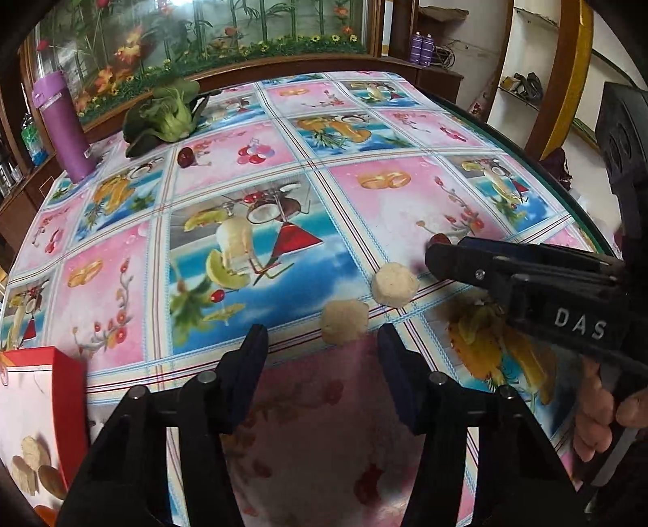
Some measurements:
**Suppose a cable pulls the leafy green vegetable at (163, 118) and the beige puffed ball at (395, 284) toward the lens at the same speed. Does the leafy green vegetable at (163, 118) arrive first?**
No

**After trading the spots of the beige puffed ball at (395, 284) and the leafy green vegetable at (163, 118), which way would the beige puffed ball at (395, 284) have moved in the picture, right or left?**
Left

**Which half of the photo, right or left, would you crop off to get rid of the leafy green vegetable at (163, 118)?**
Left

**Were the two exactly the same model, which would appear bigger in this gripper's view, the leafy green vegetable at (163, 118) or the beige puffed ball at (395, 284)?**
The beige puffed ball

